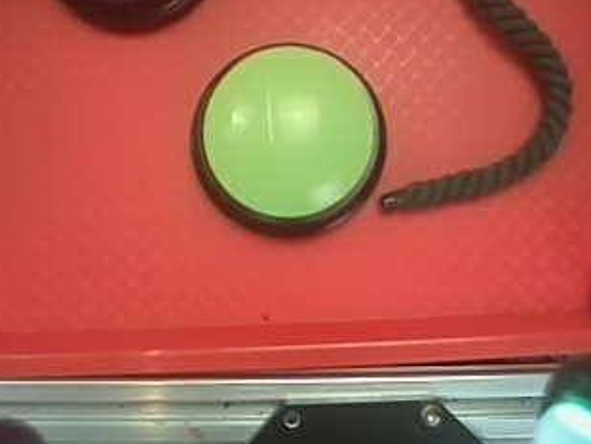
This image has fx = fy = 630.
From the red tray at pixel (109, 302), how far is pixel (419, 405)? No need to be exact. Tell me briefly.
Straight line: 150 mm.
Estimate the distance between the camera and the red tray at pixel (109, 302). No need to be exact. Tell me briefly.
Approximately 295 mm.
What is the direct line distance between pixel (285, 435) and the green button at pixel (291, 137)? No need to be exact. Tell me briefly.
My estimate is 128 mm.
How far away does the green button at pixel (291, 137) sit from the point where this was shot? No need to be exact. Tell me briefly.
It's 263 mm away.
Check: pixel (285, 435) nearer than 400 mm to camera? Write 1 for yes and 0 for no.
1
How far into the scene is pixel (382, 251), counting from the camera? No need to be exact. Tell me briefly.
It's about 291 mm away.
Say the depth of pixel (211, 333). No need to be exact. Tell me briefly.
The camera is 293 mm from pixel (211, 333).
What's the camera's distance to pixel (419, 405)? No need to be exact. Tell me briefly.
272 mm.
